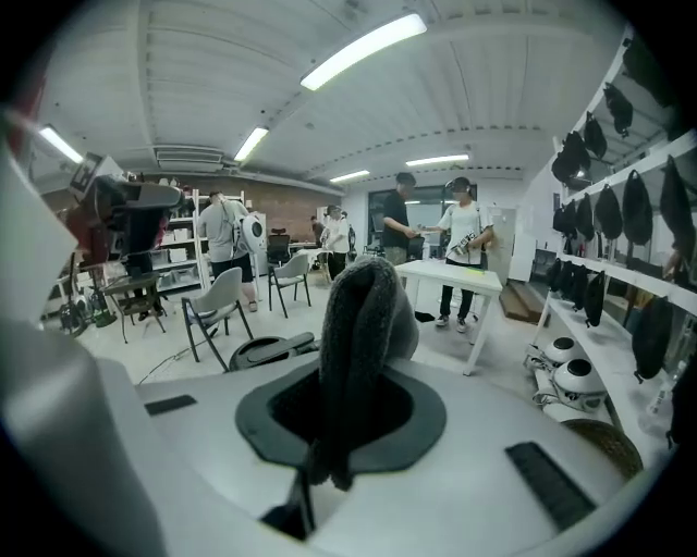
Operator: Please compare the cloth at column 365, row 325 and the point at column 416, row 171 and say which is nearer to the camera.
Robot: The cloth at column 365, row 325
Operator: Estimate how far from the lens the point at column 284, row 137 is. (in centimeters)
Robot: 244.9 cm
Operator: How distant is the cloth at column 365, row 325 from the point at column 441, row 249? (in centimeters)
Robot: 524.6 cm
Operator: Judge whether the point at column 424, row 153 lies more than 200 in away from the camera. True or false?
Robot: False
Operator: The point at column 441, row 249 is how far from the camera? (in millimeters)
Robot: 4454 mm
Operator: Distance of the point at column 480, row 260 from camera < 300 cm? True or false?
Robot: True
